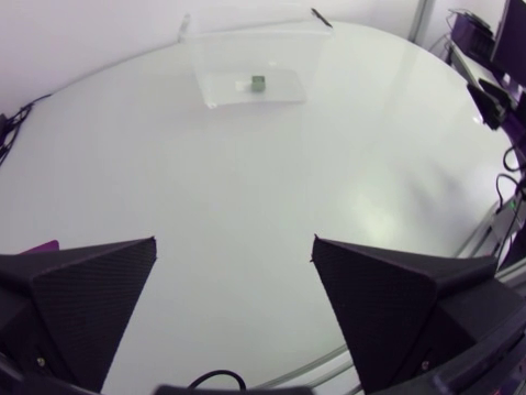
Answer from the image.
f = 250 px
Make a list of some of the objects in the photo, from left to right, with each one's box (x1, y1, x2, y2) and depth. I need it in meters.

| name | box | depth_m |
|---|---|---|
| magenta object | [21, 240, 59, 254] | 0.355 |
| clear plastic bin | [180, 1, 333, 108] | 0.405 |
| green cube | [251, 76, 266, 92] | 0.483 |

